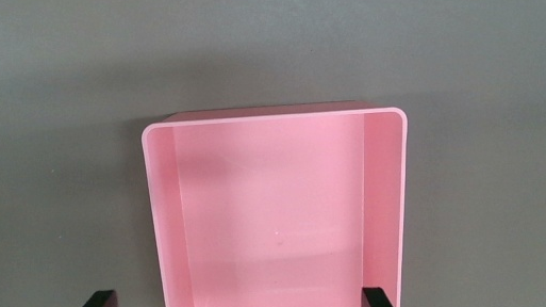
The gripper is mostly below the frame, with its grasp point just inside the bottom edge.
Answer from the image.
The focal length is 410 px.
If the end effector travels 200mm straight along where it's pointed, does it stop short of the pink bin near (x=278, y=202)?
yes
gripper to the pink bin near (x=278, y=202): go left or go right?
right
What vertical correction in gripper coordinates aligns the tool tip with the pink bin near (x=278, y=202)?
down: 46mm
